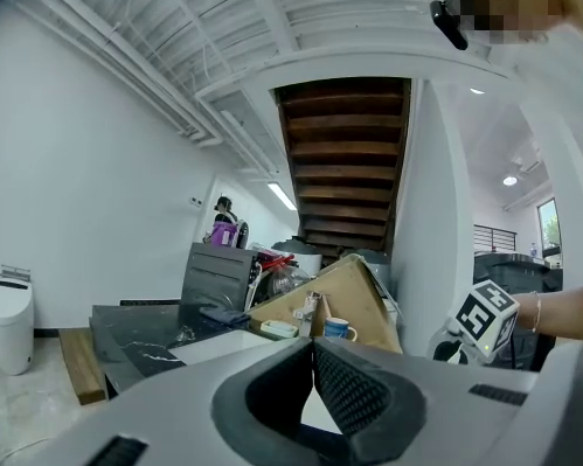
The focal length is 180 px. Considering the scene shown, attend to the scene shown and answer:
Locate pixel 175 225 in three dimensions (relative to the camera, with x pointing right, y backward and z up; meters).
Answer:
(-1.477, -2.095, 0.115)

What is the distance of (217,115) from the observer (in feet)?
5.73

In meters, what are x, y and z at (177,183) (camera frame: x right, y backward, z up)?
(-1.451, -2.066, 0.642)

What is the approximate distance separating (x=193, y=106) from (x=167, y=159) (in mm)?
685

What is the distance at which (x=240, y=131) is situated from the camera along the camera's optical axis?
6.524ft

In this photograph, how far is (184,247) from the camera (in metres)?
2.21

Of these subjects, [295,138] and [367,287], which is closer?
[367,287]

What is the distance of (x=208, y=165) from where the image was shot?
8.118 feet

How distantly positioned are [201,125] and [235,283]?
203.2 centimetres

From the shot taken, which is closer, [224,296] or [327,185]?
[224,296]

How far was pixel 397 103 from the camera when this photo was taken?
125.7 cm

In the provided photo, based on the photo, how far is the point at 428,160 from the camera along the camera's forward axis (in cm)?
109.4

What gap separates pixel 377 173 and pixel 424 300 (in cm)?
138.7

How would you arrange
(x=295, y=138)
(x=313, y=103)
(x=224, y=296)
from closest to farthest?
(x=224, y=296), (x=313, y=103), (x=295, y=138)

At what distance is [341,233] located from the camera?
2.47 m

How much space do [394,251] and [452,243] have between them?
165.1 centimetres

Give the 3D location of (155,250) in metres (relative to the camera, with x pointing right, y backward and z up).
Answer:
(-1.617, -1.860, -0.170)

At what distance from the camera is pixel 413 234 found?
1398 millimetres

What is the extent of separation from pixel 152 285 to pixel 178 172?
141.5cm

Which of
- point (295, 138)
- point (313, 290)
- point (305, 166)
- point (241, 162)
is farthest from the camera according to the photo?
point (241, 162)

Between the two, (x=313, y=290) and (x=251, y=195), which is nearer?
(x=313, y=290)

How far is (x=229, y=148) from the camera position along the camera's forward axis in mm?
2626

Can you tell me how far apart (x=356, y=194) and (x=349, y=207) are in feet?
0.83
